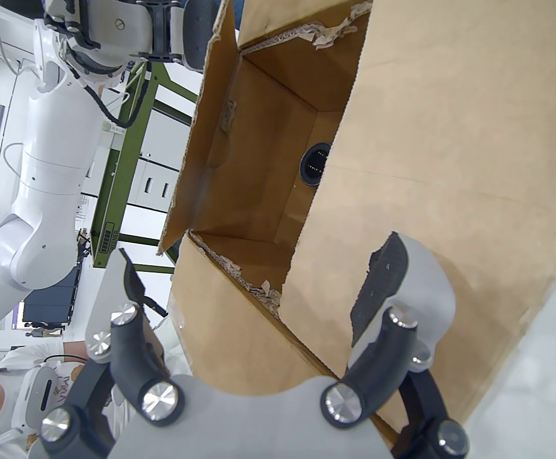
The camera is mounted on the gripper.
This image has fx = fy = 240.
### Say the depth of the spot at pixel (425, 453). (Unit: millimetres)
Estimated at 57 millimetres.

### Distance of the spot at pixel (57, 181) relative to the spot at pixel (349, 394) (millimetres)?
About 423 millimetres apart.

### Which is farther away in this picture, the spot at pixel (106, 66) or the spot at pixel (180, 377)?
Looks like the spot at pixel (106, 66).

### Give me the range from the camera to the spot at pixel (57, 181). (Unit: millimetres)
Somewhere near 305 millimetres.

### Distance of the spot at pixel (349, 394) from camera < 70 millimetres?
yes

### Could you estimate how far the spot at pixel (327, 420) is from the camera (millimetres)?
I'd say 52 millimetres.

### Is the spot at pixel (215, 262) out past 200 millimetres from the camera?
yes

